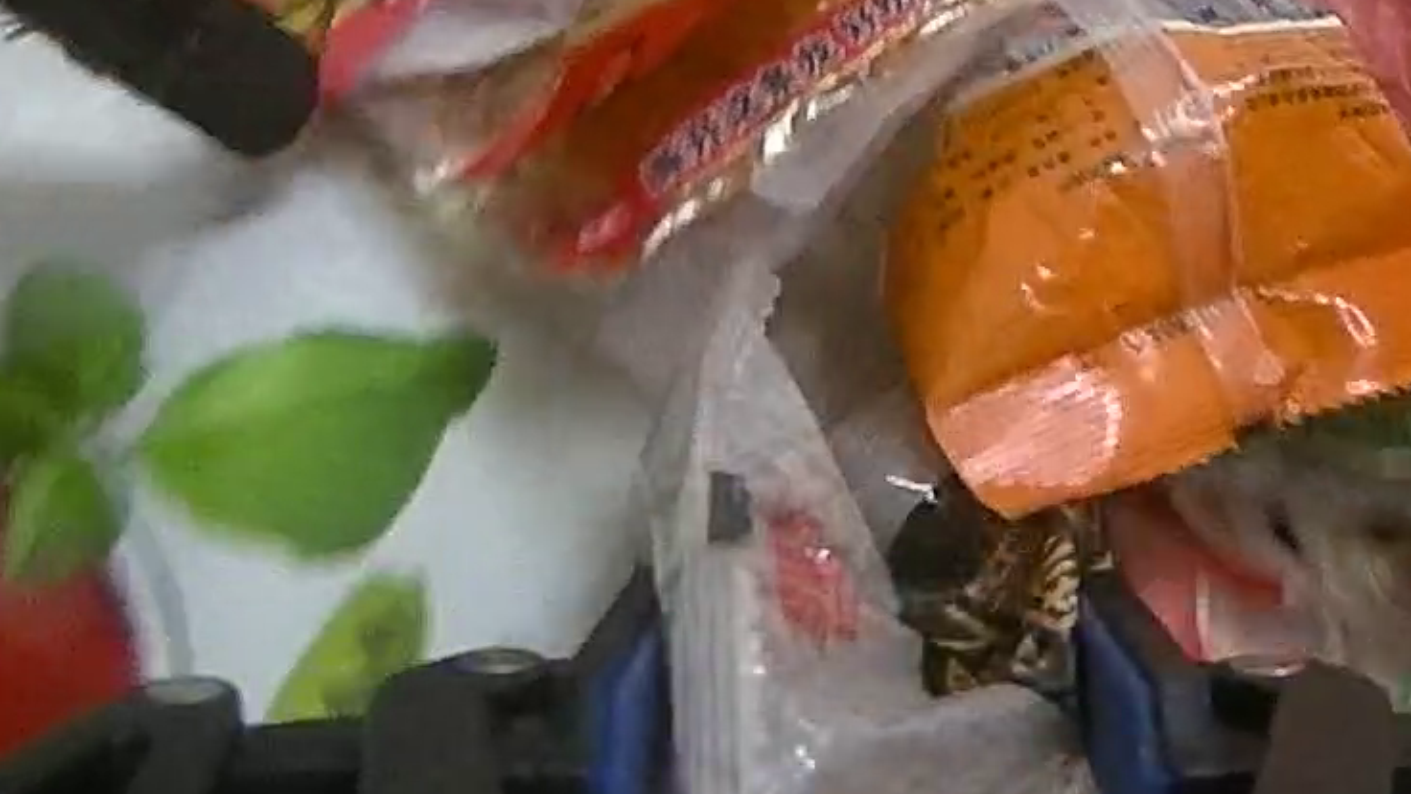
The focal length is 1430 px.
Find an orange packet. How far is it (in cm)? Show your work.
Location: (1172, 248)
Edge pixels: (1090, 4), (1245, 430)
Size in the image = √((1245 − 1090)² + (430 − 4)²) = 453 px
True size ≈ 5.5 cm
Distance = focal length × true size / size in the image = 1430 × 5.5 / 453 = 17.4 cm
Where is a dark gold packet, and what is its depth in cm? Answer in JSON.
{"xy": [1001, 612], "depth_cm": 13.7}
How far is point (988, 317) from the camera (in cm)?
15.6
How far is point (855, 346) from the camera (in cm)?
15.9
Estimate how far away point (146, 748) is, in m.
0.079
